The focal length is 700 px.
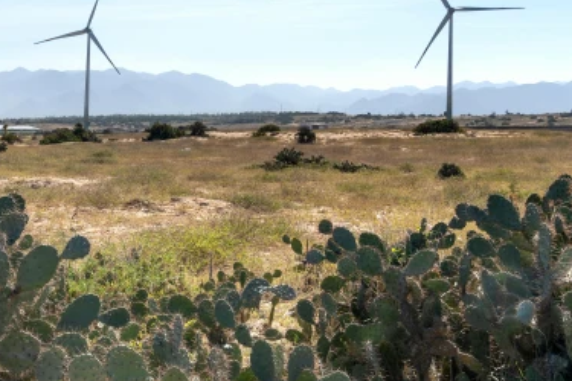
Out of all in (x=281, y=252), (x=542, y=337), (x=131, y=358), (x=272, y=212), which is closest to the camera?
(x=131, y=358)

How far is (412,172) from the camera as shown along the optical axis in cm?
2140

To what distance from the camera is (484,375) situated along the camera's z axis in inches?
182

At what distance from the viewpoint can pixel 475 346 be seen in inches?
185

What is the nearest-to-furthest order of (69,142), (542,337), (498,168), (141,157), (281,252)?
(542,337) < (281,252) < (498,168) < (141,157) < (69,142)

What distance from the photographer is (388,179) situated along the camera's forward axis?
766 inches

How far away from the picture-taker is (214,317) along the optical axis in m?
4.66

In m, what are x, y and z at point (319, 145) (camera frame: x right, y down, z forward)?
(1.59, -2.28, 35.55)

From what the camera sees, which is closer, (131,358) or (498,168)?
(131,358)

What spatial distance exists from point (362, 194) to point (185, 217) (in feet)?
15.6

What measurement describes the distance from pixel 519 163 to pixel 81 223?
17.3 meters

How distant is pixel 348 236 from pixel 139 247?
5062 mm

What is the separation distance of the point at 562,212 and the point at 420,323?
162 centimetres

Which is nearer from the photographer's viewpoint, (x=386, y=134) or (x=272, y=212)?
(x=272, y=212)

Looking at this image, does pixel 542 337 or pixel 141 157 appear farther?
pixel 141 157

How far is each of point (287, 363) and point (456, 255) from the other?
2.02 metres

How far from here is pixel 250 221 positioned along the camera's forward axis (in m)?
12.1

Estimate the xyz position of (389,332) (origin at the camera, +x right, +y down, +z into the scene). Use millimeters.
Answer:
(637, 899, 4720)

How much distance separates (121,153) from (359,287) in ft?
86.4

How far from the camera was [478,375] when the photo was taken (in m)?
4.73

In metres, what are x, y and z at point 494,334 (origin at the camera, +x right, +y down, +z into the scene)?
(1.19, 0.83, 4.43)

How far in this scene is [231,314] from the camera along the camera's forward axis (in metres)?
4.33

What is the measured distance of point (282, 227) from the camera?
37.7ft
